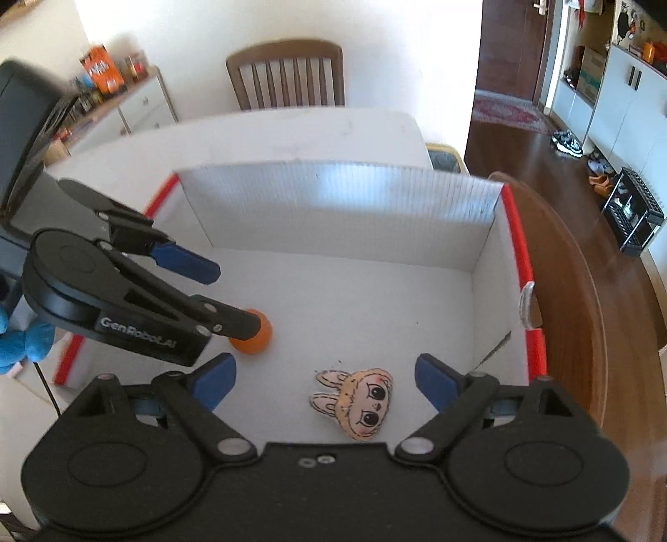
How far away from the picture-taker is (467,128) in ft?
3.50

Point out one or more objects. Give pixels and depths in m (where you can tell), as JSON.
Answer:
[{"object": "blue plush toy", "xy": [17, 346]}, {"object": "box", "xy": [334, 200], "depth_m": 0.242}, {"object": "orange", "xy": [254, 340]}, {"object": "wooden chair", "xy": [292, 50], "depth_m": 0.848}]

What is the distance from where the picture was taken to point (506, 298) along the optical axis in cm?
16.9

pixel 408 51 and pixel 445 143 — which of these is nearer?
pixel 408 51

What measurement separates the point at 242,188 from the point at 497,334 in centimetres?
22.6

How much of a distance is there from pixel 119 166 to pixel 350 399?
2.087 ft

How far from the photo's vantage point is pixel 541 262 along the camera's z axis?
27.5 centimetres

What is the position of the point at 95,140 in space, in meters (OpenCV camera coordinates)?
(-0.791, -0.491, 0.754)

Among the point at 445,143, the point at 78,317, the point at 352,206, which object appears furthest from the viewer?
the point at 445,143

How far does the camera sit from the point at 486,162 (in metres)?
1.58

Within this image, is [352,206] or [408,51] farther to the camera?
[408,51]

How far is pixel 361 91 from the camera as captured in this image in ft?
3.36

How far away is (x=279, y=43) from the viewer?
836mm

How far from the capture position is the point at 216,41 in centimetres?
86.9

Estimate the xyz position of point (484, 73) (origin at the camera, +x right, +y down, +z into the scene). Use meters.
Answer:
(1.387, -1.855, 1.997)

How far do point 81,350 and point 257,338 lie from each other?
0.14 metres

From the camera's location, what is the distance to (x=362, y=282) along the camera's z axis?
279 mm

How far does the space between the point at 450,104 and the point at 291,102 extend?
2.057 ft
